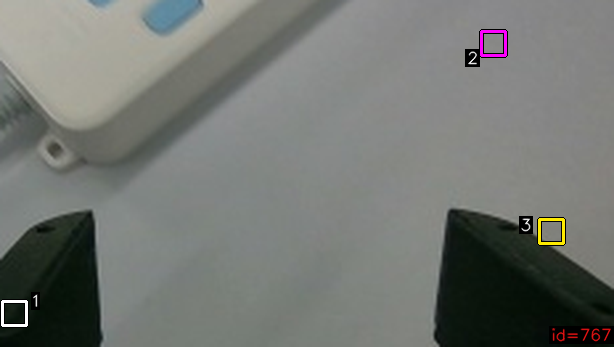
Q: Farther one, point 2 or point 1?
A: point 2
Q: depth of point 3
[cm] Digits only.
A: 19.5
